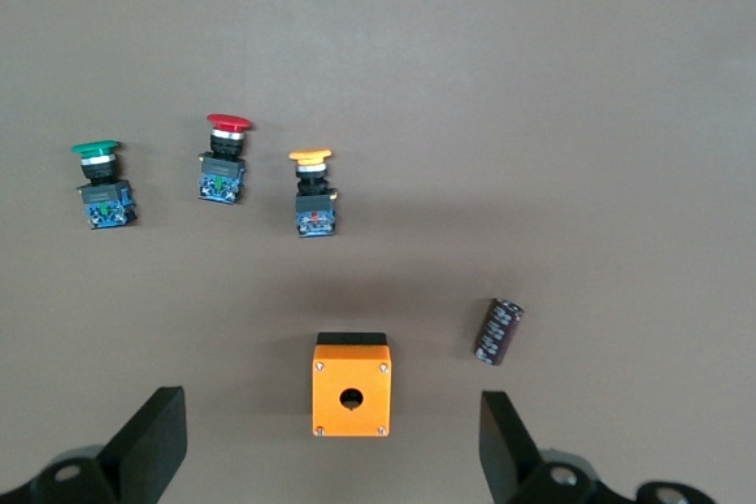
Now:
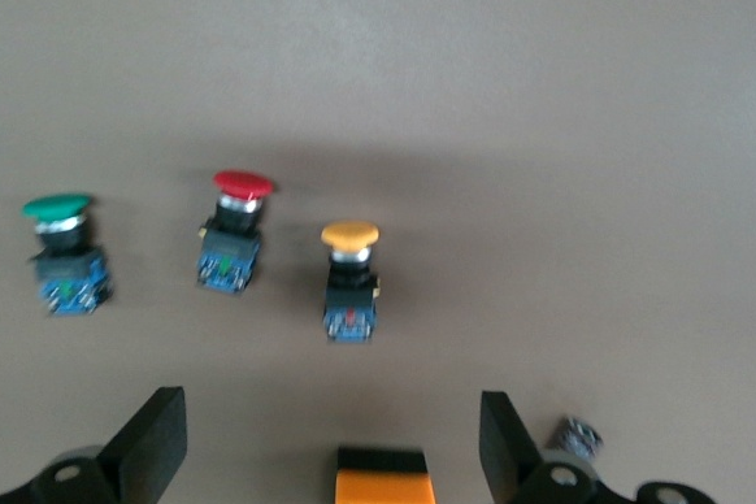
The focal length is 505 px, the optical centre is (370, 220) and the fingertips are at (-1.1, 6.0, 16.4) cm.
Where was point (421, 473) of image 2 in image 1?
[381, 345]
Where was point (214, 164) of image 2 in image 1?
[207, 111]
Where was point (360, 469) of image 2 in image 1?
[334, 344]
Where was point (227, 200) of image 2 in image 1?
[218, 132]
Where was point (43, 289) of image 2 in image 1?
[88, 208]
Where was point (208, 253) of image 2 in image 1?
[206, 174]
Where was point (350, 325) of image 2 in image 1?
[315, 223]
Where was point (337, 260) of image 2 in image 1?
[301, 171]
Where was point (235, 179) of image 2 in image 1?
[223, 118]
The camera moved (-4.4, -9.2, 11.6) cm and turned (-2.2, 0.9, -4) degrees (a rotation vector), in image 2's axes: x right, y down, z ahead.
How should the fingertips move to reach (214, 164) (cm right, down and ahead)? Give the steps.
In image 1: (207, 111)
Lens distortion: small
Without the rotation = (207, 111) rotated by (2.2, -0.9, 4) degrees = (205, 78)
Disparity in y = 78 - 164 = -86 px
Pixels from centre = 78 - 220 = -142 px
Depth = (focal length * move down - pixels from centre * move ahead) / disparity = (505 * (-9.2) - (-142) * 11.6) / (-86) = (-4646 - (-1647.2)) / (-86) = -2998.8 / (-86) = 34.9 cm
Right of the camera = (x - centre x) * depth / focal length = (214 - 370) * 34.9 / 505 = -10.8 cm
Down from the camera = (y - centre y) * depth / focal length = (164 - 220) * 34.9 / 505 = -3.9 cm
From the fingertips = (right, down, depth) - fingertips = (-10.8, -3.9, 34.9) - (-1.1, 6.0, 16.4) = (-9.7, -9.9, 18.5) cm
Between the fingers? no
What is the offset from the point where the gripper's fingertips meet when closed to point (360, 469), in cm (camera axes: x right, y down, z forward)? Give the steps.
In image 1: (334, 344)
Lens distortion: small
Without the rotation = (334, 344) rotated by (2.2, -0.9, 4) degrees = (319, 321)
Disparity in y = 321 - 469 = -148 px
Pixels from centre = 321 - 220 = 101 px
Depth = (focal length * move down - pixels from centre * move ahead) / disparity = (505 * (-9.2) - 101 * 11.6) / (-148) = (-4646 - 1171.6) / (-148) = -5817.6 / (-148) = 39.3 cm
Right of the camera: about -0.8 cm
Down from the camera: about 19.6 cm
From the fingertips = (right, down, depth) - fingertips = (-0.8, 19.6, 39.3) - (-1.1, 6.0, 16.4) = (0.3, 13.6, 22.9) cm
Between the fingers? no
